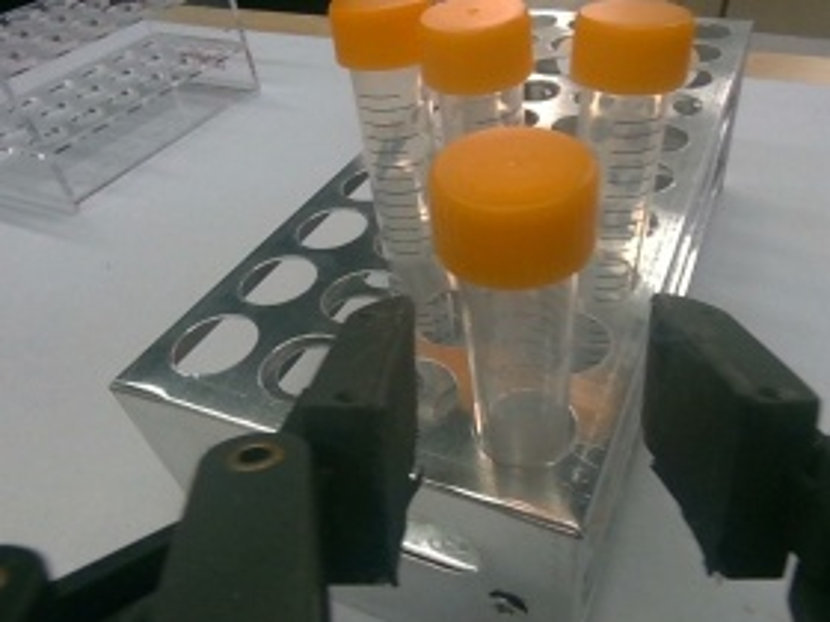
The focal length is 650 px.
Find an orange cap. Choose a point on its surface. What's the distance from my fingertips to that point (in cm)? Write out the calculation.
Where the fingertips would meet: at (536, 392), depth ≈ 11.2 cm
Orange cap: at (475, 31), depth ≈ 10.9 cm
Forward = object depth - fingertip depth = 10.9 - 11.2 = -0.3 cm
Right of the fingertips ≈ -1.0 cm
Down from the fingertips ≈ -6.2 cm
Total distance = √(forward² + right² + down²) = √((-0.3)² + (-1.0)² + (-6.2)²) = 6.3 cm
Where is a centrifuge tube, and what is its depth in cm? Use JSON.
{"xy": [632, 37], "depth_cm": 10.6}
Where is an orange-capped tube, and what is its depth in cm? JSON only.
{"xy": [535, 205], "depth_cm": 6.7}
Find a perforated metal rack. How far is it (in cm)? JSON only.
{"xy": [505, 525], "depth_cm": 11.1}
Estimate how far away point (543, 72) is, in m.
0.234
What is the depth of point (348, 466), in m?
0.074
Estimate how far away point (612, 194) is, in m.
0.124
